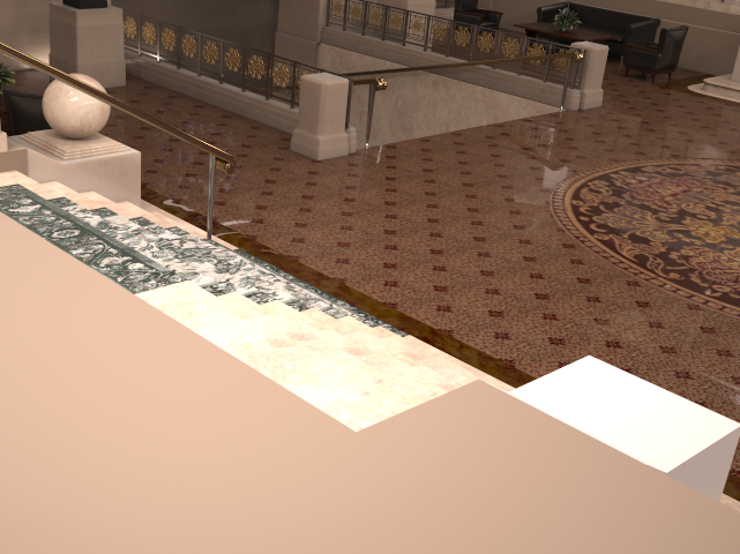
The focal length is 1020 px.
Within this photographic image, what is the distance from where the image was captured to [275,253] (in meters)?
8.24

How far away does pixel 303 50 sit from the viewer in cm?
1725

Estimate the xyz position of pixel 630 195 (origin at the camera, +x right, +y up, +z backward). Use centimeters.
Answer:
(265, 82, -1066)

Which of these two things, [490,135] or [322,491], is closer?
[322,491]

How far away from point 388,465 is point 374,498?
224 mm

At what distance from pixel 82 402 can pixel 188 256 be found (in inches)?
89.8

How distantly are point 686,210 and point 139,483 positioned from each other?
8015 mm

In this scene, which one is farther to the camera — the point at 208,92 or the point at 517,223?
the point at 208,92

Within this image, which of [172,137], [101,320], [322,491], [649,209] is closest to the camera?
[322,491]

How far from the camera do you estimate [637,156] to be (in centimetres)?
1209

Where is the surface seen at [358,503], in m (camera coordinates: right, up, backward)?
(-0.04, -0.80, -3.54)

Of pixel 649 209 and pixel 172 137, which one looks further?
pixel 172 137

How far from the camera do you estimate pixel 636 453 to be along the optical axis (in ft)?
14.3

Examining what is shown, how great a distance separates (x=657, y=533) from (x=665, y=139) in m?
10.1

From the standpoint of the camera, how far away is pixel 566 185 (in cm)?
1079

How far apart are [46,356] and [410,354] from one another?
222 cm

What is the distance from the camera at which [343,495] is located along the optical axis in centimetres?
357

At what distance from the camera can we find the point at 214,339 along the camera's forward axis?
15.1ft

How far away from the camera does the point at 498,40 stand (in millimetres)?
14697

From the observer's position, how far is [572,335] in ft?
24.1

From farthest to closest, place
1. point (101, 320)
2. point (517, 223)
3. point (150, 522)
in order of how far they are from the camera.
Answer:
point (517, 223) → point (101, 320) → point (150, 522)

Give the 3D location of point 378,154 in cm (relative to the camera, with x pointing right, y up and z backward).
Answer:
(8, 133, -1120)

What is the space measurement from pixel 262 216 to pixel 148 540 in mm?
5975
